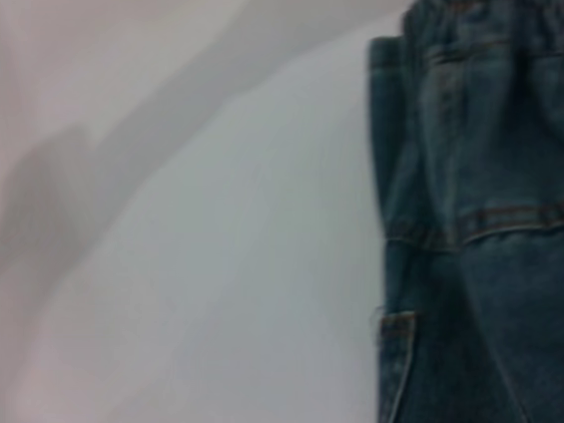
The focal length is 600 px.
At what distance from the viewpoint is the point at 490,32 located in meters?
0.30

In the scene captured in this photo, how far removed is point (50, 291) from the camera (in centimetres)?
37.9

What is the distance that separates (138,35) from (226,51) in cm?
9.0

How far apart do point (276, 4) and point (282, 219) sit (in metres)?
0.16

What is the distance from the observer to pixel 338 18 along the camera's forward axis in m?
0.37

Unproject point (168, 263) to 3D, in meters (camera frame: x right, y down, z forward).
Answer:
(-0.065, 0.030, 0.345)

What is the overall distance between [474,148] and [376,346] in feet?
0.34

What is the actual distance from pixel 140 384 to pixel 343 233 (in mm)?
134

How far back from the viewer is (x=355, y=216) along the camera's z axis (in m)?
0.30

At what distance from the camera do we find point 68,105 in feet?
1.50

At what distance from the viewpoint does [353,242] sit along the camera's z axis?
297 mm

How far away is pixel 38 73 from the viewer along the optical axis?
493 mm

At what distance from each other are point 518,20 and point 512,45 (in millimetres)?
15

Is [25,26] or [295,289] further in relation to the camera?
[25,26]

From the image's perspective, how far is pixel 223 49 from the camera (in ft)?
1.33

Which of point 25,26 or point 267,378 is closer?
point 267,378

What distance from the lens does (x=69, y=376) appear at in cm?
34.3

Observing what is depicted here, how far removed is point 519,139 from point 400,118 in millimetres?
59

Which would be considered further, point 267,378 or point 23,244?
point 23,244

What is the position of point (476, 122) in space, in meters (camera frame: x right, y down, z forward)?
(0.092, -0.042, 0.287)

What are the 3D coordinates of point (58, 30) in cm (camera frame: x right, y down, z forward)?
(-18.4, -14.9, 50.7)
